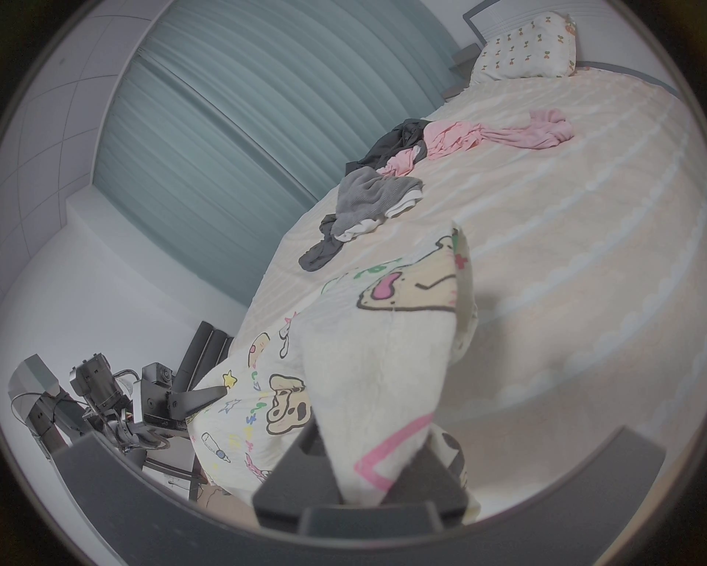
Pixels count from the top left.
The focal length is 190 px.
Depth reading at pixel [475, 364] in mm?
139 millimeters.
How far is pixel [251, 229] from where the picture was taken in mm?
1648 millimeters.
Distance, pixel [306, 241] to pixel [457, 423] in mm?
764 millimeters.
